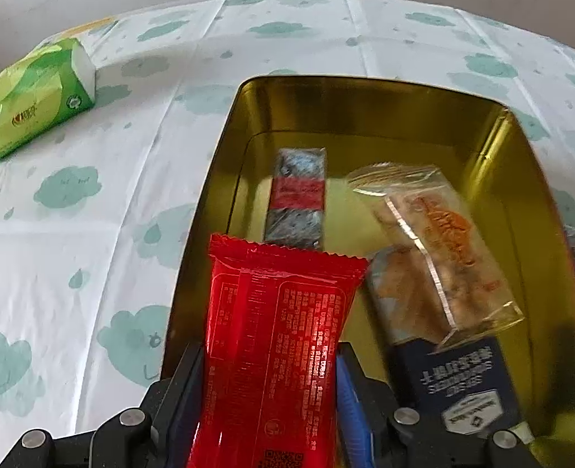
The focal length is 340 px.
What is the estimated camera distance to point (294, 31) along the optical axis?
0.33 metres

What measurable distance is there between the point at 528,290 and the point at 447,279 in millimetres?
74

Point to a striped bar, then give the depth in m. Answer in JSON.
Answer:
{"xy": [296, 197], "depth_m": 0.160}

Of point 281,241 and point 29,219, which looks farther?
point 29,219

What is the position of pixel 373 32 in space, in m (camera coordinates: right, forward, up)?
(0.096, 0.325, 0.224)

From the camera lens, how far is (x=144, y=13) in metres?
0.42

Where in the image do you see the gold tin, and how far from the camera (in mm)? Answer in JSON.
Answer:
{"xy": [545, 231], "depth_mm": 144}

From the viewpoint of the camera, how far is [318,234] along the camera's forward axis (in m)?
0.15

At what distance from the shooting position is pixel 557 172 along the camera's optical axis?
0.702 feet

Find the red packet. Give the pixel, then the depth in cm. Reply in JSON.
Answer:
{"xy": [272, 387], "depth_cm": 9.9}

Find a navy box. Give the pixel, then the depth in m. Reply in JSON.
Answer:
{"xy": [467, 381], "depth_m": 0.128}

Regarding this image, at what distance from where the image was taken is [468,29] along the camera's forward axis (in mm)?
347

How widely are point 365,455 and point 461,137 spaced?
0.21 metres

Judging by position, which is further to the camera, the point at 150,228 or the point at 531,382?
the point at 150,228

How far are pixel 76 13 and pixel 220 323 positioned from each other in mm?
1463

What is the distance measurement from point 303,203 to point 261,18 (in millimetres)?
317

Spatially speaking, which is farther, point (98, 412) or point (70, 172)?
point (70, 172)

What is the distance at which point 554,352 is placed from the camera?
0.12 metres

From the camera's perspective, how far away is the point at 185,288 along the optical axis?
5.12 inches

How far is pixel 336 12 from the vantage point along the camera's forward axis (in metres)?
0.36

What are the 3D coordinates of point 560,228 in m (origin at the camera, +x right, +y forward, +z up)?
(0.135, 0.130, 0.006)

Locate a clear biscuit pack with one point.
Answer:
(433, 242)
